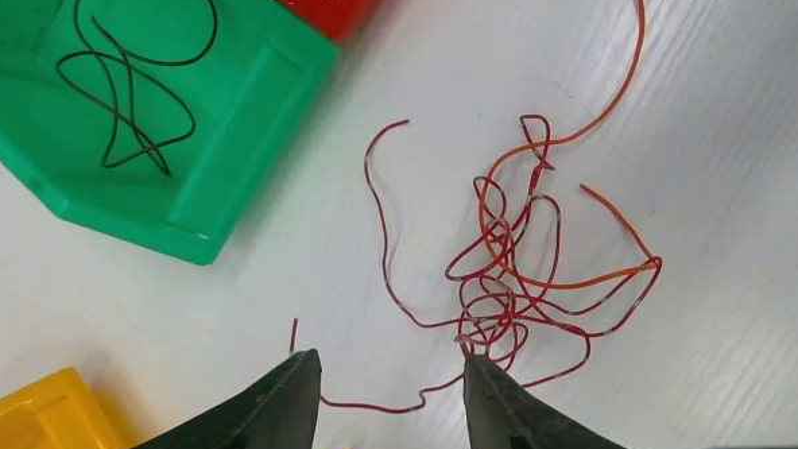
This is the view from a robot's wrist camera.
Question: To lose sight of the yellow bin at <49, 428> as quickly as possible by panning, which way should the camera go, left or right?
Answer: Right

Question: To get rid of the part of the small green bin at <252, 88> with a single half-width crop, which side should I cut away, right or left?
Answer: Left

